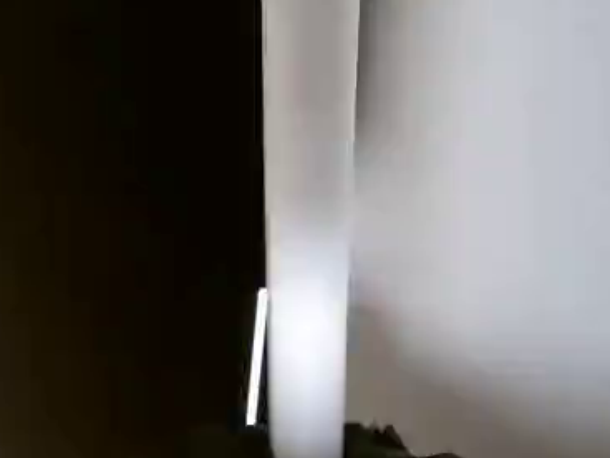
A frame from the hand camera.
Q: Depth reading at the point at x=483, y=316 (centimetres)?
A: It's 12.5 centimetres away.
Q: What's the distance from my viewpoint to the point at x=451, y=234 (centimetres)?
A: Looks like 12.2 centimetres.
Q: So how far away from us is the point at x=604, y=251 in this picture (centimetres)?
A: It's 11.1 centimetres away.
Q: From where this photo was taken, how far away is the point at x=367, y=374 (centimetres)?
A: Close to 14.2 centimetres.
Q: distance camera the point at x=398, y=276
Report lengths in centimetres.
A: 13.0 centimetres or so.
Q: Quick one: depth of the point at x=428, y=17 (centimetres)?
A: Around 10.9 centimetres.
